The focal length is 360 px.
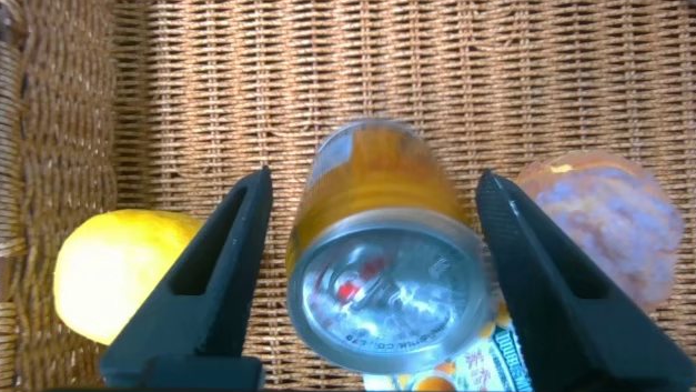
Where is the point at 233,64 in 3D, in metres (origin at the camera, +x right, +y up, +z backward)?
(-0.067, 0.076, -0.210)

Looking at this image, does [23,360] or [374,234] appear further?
[23,360]

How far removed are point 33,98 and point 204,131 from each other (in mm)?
76

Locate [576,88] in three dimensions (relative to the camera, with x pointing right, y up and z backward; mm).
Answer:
(126, 59, -199)

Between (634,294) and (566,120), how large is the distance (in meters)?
0.102

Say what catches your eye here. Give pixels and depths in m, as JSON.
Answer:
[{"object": "lemon", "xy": [110, 269], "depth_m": 0.145}]

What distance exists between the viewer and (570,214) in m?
0.140

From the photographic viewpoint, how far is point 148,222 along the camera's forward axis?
155 mm

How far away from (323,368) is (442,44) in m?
0.191

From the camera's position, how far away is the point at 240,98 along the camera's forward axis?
0.209 metres

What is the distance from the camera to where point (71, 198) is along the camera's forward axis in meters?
0.174

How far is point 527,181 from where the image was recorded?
0.541ft

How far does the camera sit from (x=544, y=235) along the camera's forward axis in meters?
0.099

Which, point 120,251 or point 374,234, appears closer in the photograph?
point 374,234

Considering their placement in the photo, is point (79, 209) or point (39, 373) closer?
point (39, 373)

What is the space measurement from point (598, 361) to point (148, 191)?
21.9 cm

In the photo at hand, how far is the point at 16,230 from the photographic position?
147mm

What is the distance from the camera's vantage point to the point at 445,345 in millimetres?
114
